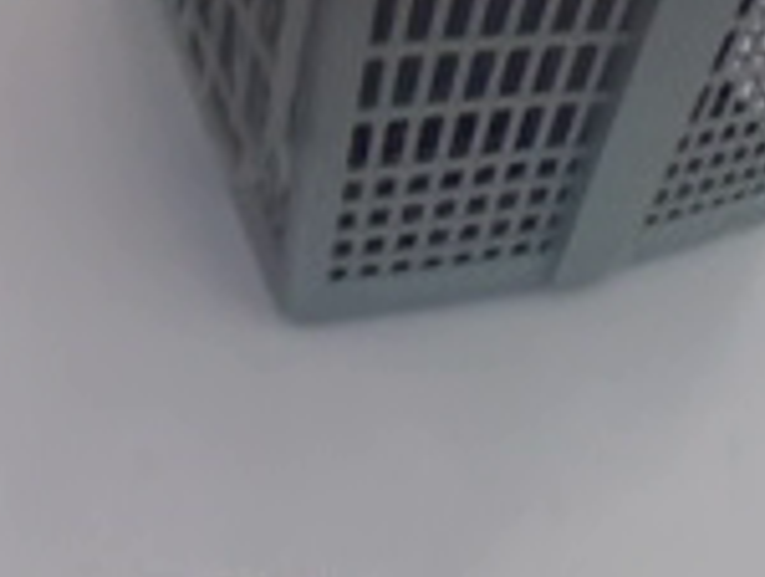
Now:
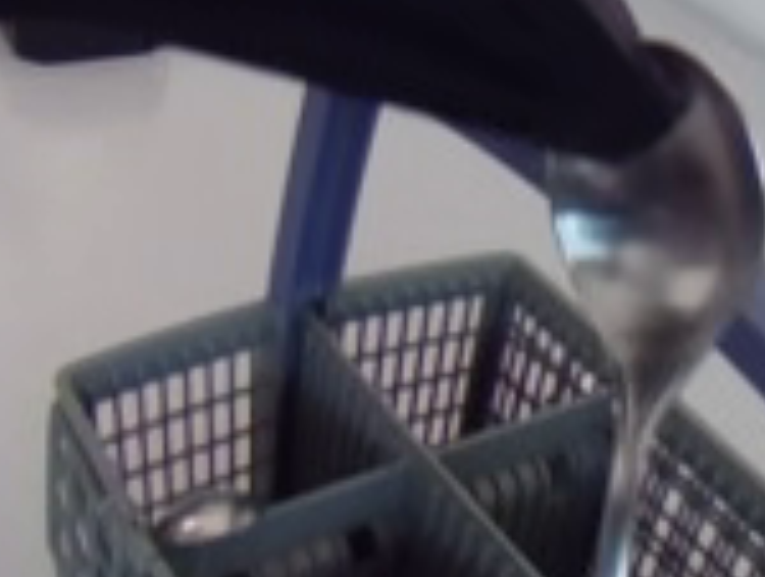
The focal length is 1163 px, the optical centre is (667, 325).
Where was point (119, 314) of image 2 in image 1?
out of view
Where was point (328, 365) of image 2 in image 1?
out of view
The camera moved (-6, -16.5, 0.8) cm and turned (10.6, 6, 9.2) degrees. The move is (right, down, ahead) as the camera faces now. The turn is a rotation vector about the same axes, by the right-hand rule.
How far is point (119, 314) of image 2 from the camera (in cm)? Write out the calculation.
Same point in image 1: out of view, so can't triangulate
Estimated depth ~ 45.6 cm
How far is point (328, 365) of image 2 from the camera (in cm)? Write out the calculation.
Same point in image 1: out of view, so can't triangulate
Estimated depth ~ 30.3 cm
